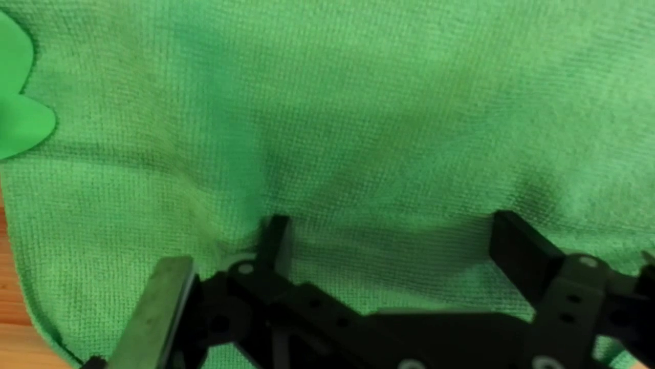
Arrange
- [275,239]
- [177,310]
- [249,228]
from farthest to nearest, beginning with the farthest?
1. [249,228]
2. [275,239]
3. [177,310]

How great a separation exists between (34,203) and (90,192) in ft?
0.09

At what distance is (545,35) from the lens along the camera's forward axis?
137 millimetres

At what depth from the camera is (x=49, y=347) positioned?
185 mm

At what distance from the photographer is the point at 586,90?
0.14 m

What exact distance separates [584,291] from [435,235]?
0.07 metres

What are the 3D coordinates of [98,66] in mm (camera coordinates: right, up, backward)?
(-88, 46, -144)

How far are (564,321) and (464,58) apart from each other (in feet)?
0.31

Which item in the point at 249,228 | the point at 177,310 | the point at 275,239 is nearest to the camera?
the point at 177,310

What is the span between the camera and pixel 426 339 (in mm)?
86

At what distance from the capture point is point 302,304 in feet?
0.29

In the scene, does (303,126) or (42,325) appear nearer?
(303,126)

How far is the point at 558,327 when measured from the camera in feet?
0.26

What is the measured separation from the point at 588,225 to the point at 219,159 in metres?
0.15

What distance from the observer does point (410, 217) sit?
15.9cm

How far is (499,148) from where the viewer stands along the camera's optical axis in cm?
14.9

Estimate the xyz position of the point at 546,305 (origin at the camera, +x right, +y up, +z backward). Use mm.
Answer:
(52, -28, -89)

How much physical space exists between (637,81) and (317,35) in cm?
12.0

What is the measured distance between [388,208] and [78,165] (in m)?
0.13

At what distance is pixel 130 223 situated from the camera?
6.43 inches

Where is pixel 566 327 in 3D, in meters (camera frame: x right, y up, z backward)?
(0.051, -0.030, -0.081)

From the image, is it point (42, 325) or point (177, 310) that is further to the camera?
point (42, 325)

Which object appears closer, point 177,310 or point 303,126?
point 177,310
